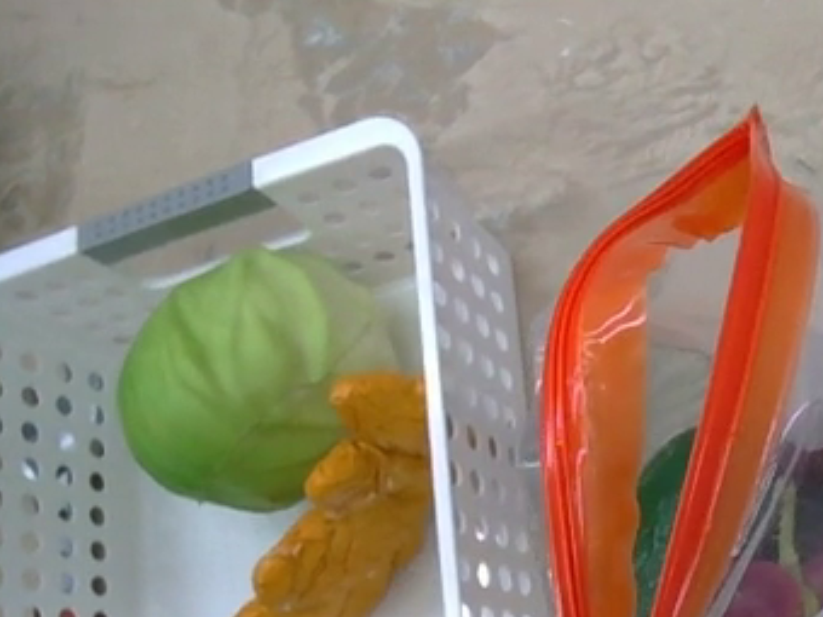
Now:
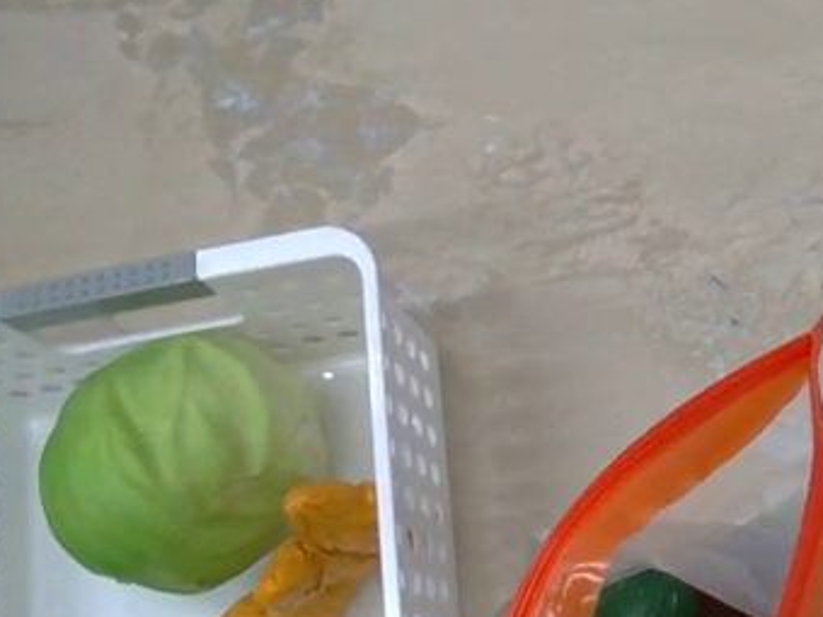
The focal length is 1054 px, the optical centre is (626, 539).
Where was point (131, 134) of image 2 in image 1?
[228, 82]
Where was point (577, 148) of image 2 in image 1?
[653, 41]
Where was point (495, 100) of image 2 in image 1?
[569, 2]
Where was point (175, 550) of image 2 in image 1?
[239, 460]
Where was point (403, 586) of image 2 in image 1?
[451, 487]
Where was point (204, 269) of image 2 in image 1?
[259, 177]
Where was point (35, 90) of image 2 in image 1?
[144, 52]
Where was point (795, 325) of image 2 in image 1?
out of view
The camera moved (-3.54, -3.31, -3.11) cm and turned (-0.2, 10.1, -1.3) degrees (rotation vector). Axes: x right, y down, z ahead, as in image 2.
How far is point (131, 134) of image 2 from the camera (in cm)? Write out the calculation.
Same point in image 1: (228, 82)
Lens distortion: small
With the camera's turn undone = (228, 82) rotated by (0.2, -10.1, 1.3) degrees = (9, 25)
Parallax in x = 9 − 131 = -122 px
Pixels from centre = 9 − 626 = -617 px
Depth = (focal length × move right − pixels from centre × move ahead) ÷ parallax = (1054 × (-3.54) − (-617) × (-3.11)) ÷ (-122) = (-3731.16 − 1918.87) ÷ (-122) = -5650.03 ÷ (-122) = 46.3 cm
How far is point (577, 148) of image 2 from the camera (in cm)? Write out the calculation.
Same point in image 1: (653, 41)
Lens distortion: small
With the camera's turn undone = (653, 41) rotated by (0.2, -10.1, 1.3) degrees = (477, 30)
Parallax in y = 30 − 148 = -118 px
Pixels from centre = 30 − 539 = -509 px
Depth = (focal length × move down − pixels from centre × move ahead) ÷ parallax = (1054 × (-3.31) − (-509) × (-3.11)) ÷ (-118) = (-3488.74 − 1582.99) ÷ (-118) = -5071.73 ÷ (-118) = 43.0 cm
